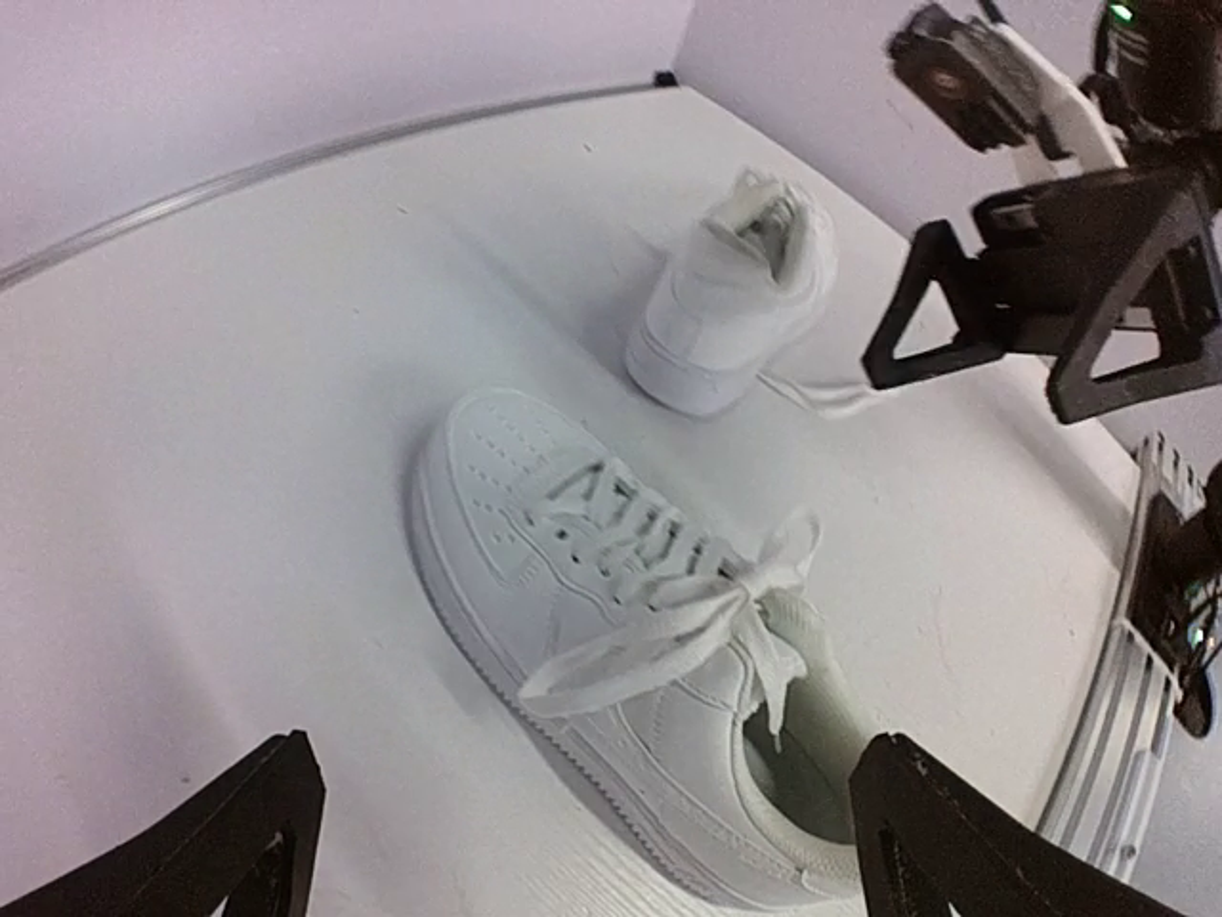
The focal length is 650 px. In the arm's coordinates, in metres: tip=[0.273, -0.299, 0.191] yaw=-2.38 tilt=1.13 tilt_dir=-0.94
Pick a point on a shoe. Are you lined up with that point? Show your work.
Shoe: pixel (669, 658)
Where the gripper would land if lowered straight down: (482, 840)
Gap right in the image ≈ 0.048 m
Gap up in the image ≈ 0.055 m
Image right, in the arm's axes = (cos(yaw), sin(yaw)) = (cos(-2.38), sin(-2.38)) = (-0.724, -0.690)
Image up, in the arm's axes = (-sin(yaw), cos(yaw)) = (0.690, -0.724)
Move = gap right * image right + gap up * image up = 0.048 * (-0.724, -0.690) + 0.055 * (0.690, -0.724) = (0.003, -0.073) m
Goal = tip + move = (0.273, -0.299) + (0.003, -0.073) = (0.276, -0.372) m
Length of the move = sqrt(0.003^2 + (-0.073)^2) = 0.073 m
Lined up (within 0.02 m)? 0.073 >= 0.02, so no
